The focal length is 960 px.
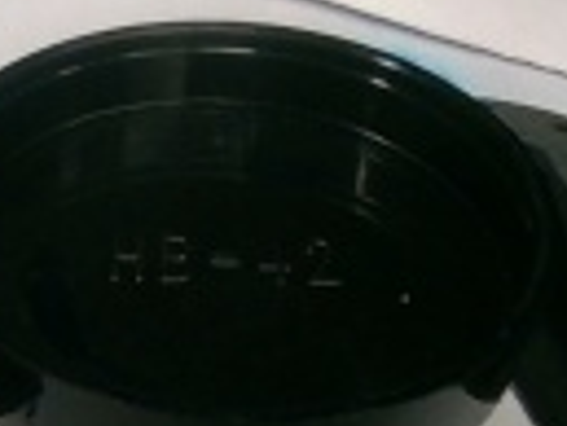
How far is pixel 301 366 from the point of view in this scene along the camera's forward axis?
0.078m

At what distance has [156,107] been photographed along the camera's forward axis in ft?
0.296

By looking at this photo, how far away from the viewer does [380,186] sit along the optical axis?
0.088 metres

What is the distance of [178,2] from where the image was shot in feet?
0.633

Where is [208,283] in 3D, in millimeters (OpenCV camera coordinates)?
(-7, 6, 83)

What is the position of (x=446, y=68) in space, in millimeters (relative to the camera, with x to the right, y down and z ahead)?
(29, -27, 182)

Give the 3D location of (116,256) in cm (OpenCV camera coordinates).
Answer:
(-1.5, 0.4, 8.4)

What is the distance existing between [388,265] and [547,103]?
0.102 meters

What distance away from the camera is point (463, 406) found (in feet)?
0.214

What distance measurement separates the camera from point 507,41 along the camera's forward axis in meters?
0.184

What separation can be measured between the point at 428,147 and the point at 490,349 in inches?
1.01

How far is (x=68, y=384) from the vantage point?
2.31 inches

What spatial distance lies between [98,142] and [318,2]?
112 mm

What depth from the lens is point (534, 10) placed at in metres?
0.188

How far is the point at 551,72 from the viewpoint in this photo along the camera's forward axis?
18.0cm
